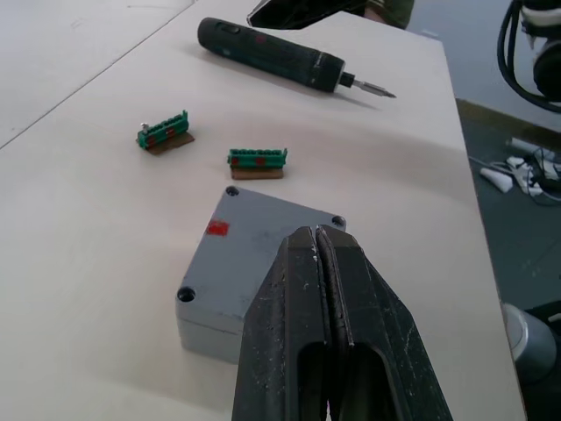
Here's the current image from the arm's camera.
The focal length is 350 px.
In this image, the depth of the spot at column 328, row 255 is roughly 74 millimeters.
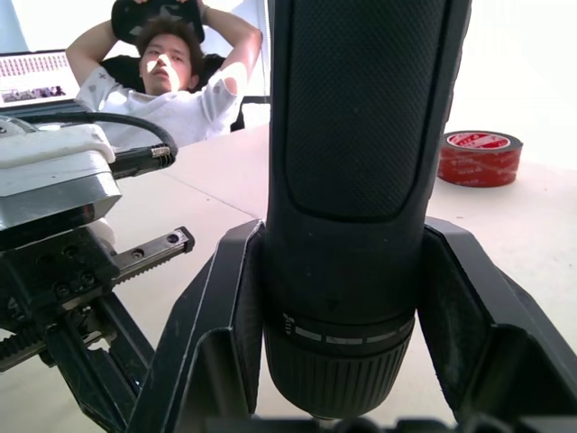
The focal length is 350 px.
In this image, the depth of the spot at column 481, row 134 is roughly 457 millimeters.
